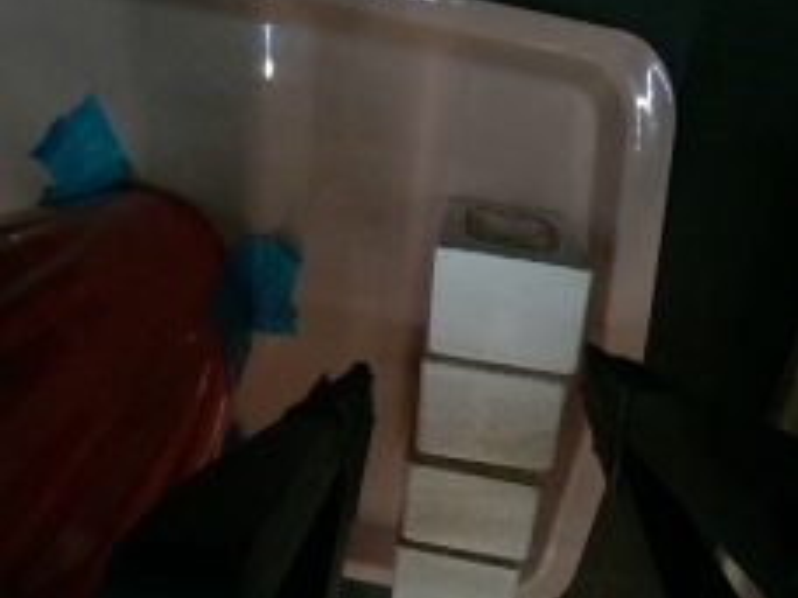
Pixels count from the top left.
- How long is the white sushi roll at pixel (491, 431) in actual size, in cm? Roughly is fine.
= 3
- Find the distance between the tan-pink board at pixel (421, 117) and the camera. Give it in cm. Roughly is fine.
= 15
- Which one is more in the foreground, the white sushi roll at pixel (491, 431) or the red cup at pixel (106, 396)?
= red cup
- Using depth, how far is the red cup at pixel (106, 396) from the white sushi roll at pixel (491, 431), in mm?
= 87
